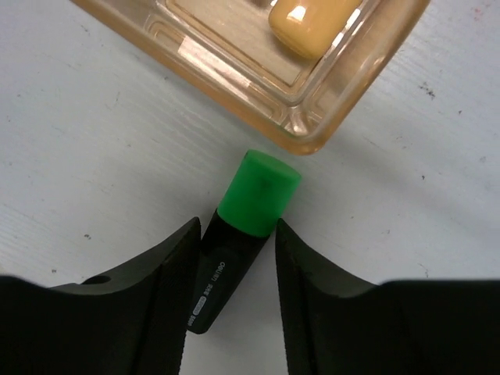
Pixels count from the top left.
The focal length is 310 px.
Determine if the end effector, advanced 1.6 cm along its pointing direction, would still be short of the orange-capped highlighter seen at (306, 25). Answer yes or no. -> yes
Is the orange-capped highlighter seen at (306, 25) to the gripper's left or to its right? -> right
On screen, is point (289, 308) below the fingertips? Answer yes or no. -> yes
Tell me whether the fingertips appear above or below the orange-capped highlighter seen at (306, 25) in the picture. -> below
